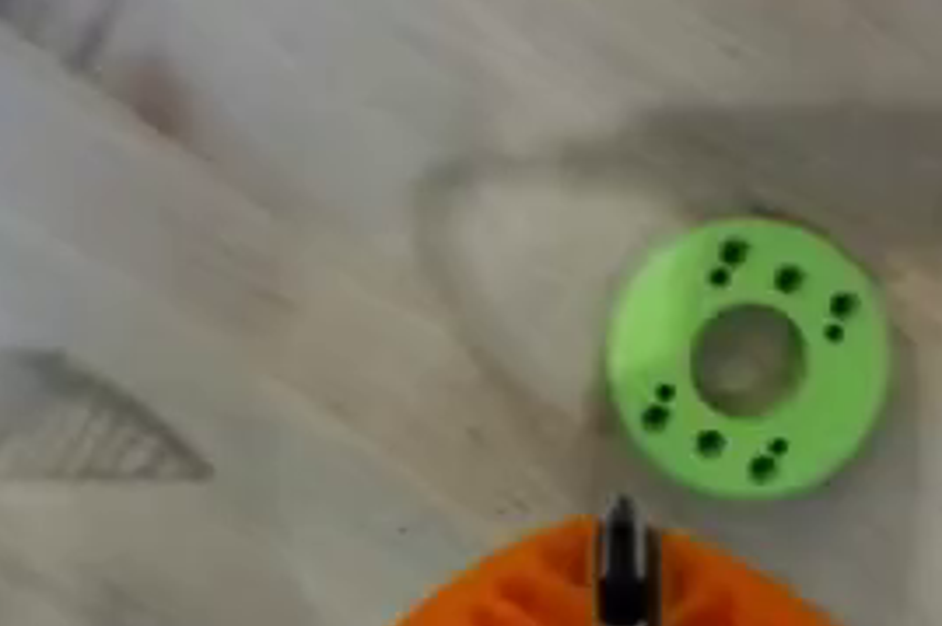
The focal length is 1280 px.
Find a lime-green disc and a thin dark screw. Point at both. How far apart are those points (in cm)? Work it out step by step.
Lime-green disc: pixel (751, 354), depth ≈ 41.8 cm
Thin dark screw: pixel (625, 564), depth ≈ 18.2 cm
Offset across the image ≈ 7.2 cm
Depth offset = 41.8 - 18.2 = 23.6 cm
Distance = √(offset across the image² + depth offset²) = √(7.2² + 23.6²) = 24.7 cm
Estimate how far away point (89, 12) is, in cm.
39.4
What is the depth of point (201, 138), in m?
0.403
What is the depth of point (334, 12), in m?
0.395
